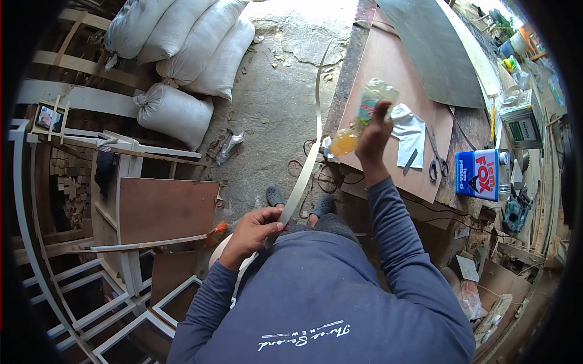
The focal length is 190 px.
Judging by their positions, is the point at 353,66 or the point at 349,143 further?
the point at 353,66

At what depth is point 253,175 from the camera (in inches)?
57.77

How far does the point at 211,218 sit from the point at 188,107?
0.94 meters

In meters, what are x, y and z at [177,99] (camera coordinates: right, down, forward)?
(-0.834, -0.612, 1.073)

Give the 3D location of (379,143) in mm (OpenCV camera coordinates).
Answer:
(160, -72, 306)

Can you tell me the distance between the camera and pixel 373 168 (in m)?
0.33

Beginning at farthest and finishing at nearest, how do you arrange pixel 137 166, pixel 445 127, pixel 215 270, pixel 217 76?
pixel 217 76, pixel 137 166, pixel 445 127, pixel 215 270

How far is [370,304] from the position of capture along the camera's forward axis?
0.612 ft

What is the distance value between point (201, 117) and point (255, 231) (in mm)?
1279

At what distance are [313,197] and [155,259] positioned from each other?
1408mm

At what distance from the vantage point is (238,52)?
1221 mm

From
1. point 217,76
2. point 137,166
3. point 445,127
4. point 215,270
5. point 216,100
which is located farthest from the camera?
point 216,100

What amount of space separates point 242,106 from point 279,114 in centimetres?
33.3

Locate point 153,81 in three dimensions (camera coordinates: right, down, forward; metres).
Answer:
(-1.156, -0.854, 1.070)

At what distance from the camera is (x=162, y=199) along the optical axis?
1.02 metres

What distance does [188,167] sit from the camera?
1.61m

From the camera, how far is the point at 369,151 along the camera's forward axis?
0.32 metres

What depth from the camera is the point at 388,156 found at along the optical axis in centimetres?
54.3

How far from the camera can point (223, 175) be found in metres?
1.50

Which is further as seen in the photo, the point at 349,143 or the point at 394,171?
the point at 394,171

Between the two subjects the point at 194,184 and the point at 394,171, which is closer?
the point at 394,171

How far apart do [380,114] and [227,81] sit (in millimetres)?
1419

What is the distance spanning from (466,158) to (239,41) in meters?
1.69
